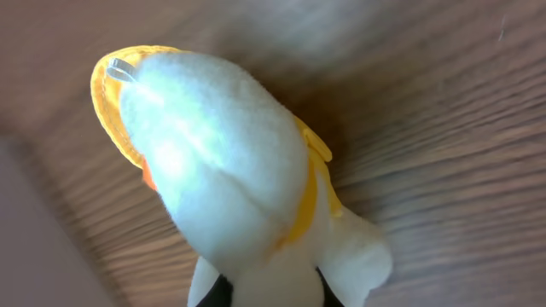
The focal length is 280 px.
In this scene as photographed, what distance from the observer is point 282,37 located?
0.14 metres

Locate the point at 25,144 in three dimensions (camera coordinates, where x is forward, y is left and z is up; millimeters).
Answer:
(196, 176, 6)

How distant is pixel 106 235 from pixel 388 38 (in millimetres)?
232

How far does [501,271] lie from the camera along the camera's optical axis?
158 millimetres

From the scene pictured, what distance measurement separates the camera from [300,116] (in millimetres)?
151

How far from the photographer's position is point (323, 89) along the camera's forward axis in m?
0.14

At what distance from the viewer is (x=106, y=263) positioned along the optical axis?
0.22 m

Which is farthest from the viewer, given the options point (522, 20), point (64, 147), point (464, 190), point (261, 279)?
point (64, 147)

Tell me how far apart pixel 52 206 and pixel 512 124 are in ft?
0.96

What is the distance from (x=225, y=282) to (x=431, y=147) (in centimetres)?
12.7

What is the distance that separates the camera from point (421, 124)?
0.14 m

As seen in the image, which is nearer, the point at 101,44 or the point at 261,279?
the point at 261,279

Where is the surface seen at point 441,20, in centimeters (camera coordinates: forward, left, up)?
(12.3, -7.7, 5.9)

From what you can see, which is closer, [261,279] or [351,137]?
[261,279]

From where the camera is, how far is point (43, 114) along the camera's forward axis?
0.605 feet

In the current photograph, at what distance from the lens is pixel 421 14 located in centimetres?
12.4

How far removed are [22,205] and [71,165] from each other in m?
0.04
